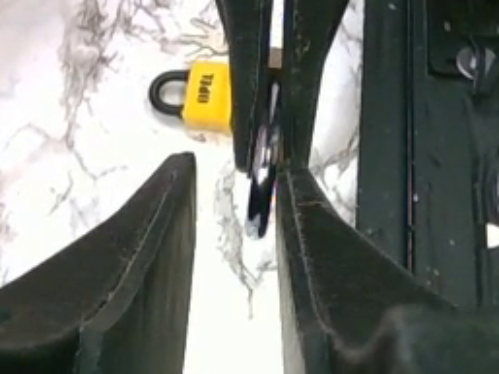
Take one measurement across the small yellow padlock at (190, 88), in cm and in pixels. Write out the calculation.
Actual size ≈ 4.0 cm
Endpoints: (190, 68), (190, 126)
Size in pixels = 126 − 68 = 58 px
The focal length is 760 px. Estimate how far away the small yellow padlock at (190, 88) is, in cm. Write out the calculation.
Depth = focal length × actual size / size in pixels = 760 × 4.0 / 58 = 52.4 cm
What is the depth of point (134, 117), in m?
0.528
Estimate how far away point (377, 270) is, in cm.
9.2
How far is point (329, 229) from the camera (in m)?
0.107
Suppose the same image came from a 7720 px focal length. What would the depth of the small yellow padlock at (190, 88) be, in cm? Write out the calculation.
Depth = focal length × actual size / size in pixels = 7720 × 4.0 / 58 = 532.4 cm
